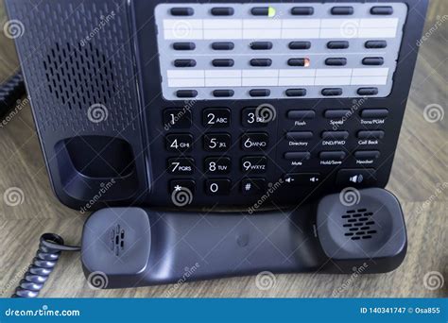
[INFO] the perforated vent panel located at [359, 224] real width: 1 inch
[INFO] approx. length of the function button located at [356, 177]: 1 inch
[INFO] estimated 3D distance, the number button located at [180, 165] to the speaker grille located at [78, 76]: 4 inches
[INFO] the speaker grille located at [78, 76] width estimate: 2 inches
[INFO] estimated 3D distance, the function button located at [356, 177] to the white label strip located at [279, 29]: 5 inches
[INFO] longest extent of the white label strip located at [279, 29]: 6 inches
